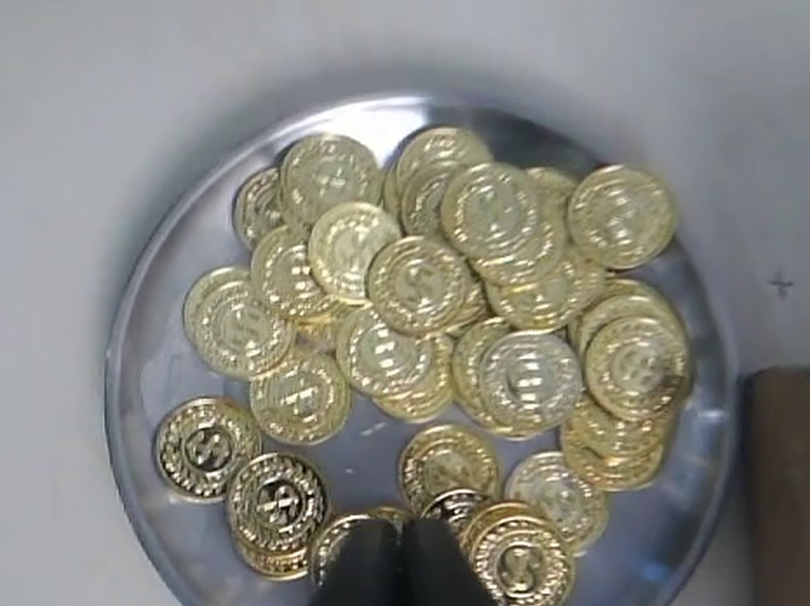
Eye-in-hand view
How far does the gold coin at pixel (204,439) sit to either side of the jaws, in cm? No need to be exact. It's 6 centimeters to the left.
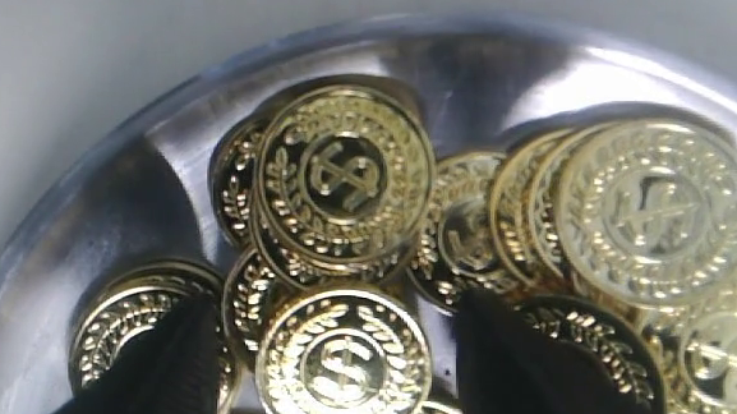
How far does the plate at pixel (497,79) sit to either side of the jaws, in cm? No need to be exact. It's 3 centimeters to the right.
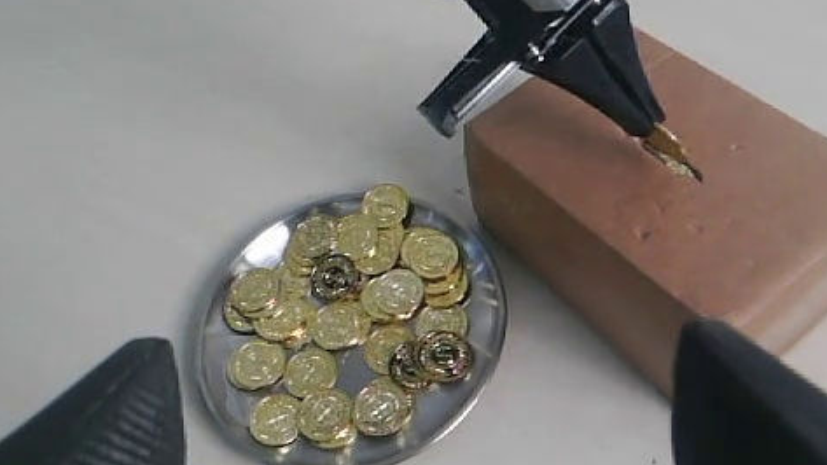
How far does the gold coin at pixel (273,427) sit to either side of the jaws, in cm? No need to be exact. It's 8 centimeters to the left.
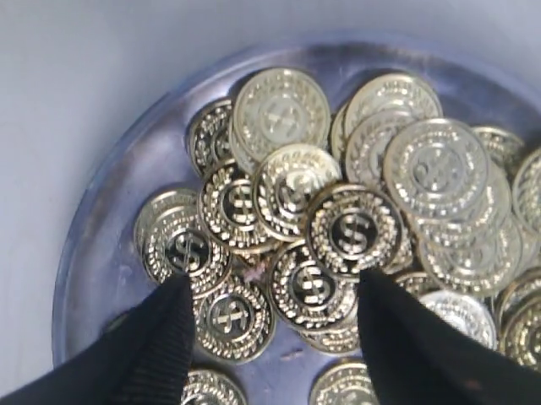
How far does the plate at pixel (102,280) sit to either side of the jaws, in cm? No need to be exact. It's 6 centimeters to the left.
